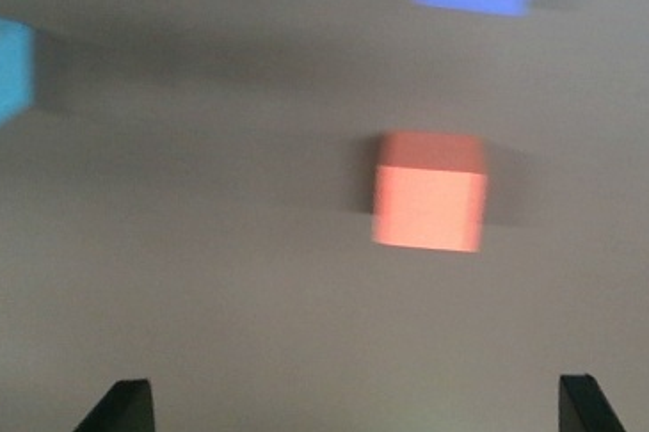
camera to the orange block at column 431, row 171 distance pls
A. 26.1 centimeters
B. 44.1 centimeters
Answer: B. 44.1 centimeters
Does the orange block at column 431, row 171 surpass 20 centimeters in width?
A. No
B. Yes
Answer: A. No
